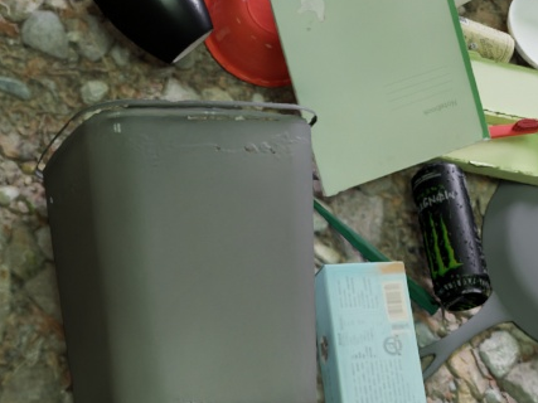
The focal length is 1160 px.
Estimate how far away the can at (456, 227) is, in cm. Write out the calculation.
Edges: (434, 162), (464, 311)
Actual size ≈ 14.2 cm
Size in pixels = √((464 − 434)² + (311 − 162)²) = 152 px
Distance = focal length × actual size / size in pixels = 1160 × 14.2 / 152 = 108.4 cm
